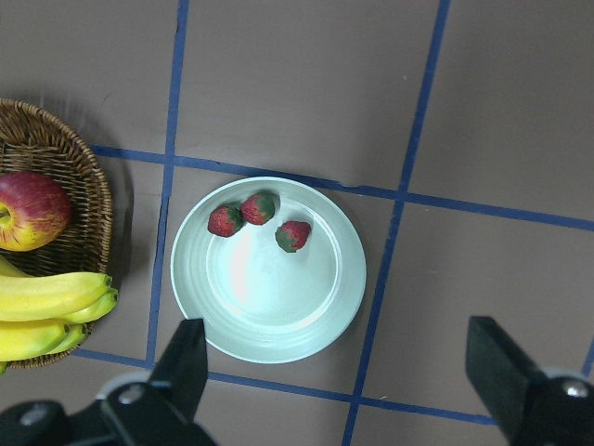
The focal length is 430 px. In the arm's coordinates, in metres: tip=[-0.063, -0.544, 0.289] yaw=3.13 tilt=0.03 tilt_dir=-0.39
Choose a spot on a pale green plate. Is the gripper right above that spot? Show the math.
Pale green plate: pixel (273, 306)
Going straight down, the gripper lands at: (331, 208)
Offset right in the image ~ -0.062 m
Offset up in the image ~ -0.109 m
Image right, in the arm's axes = (cos(yaw), sin(yaw)) = (cos(3.13), sin(3.13)) = (-1.000, 0.012)
Image up, in the arm's axes = (-sin(yaw), cos(yaw)) = (-0.012, -1.000)
Move = offset right * image right + offset up * image up = -0.062 * (-1.000, 0.012) + (-0.109) * (-0.012, -1.000) = (0.063, 0.108) m
Target = tip + move = (-0.063, -0.544) + (0.063, 0.108) = (0.000, -0.436) m
Distance to move = sqrt(0.063**2 + 0.108**2) = 0.125 m
Lined up (within 0.02 m)? 0.125 >= 0.02, so no
